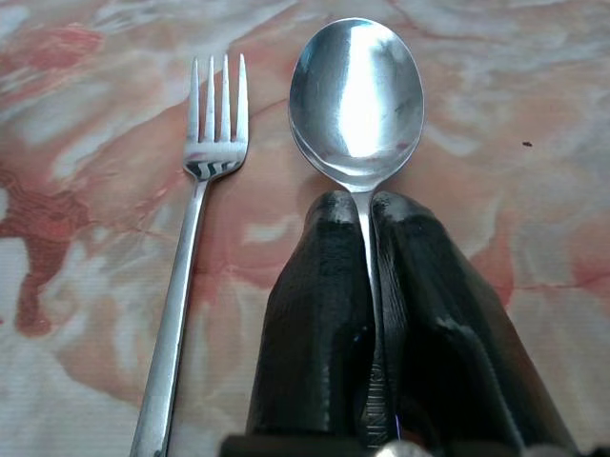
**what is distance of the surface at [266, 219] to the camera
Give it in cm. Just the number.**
12.4

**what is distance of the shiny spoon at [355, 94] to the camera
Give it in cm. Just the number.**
12.7

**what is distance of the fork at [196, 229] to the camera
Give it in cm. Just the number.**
12.4

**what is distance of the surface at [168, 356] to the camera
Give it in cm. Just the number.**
9.9

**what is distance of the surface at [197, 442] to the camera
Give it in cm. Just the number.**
8.7

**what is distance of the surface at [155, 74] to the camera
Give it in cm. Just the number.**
18.0

